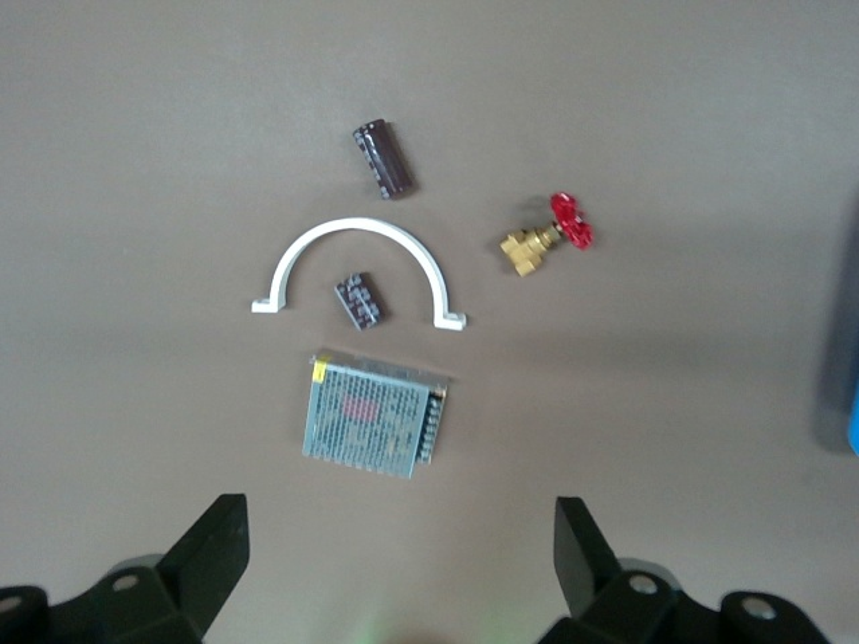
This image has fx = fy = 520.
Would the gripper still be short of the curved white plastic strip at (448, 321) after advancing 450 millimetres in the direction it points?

No.

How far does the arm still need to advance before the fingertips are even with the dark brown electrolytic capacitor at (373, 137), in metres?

0.285 metres.

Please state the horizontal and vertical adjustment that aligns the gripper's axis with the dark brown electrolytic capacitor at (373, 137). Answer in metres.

Left 0.040 metres, up 0.196 metres.

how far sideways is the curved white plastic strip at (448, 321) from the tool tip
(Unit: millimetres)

Right 23 millimetres.

